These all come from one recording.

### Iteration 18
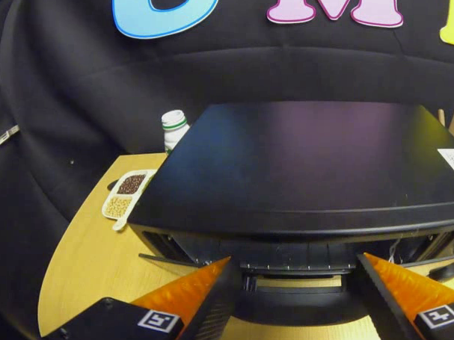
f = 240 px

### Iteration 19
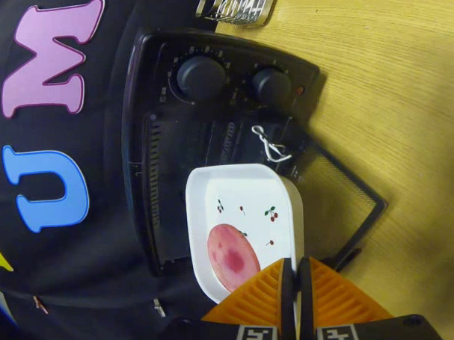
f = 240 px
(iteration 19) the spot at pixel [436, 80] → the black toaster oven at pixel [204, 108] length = 197 mm.
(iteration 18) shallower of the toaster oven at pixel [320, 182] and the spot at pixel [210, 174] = The toaster oven at pixel [320, 182].
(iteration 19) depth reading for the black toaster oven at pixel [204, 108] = 197 mm.
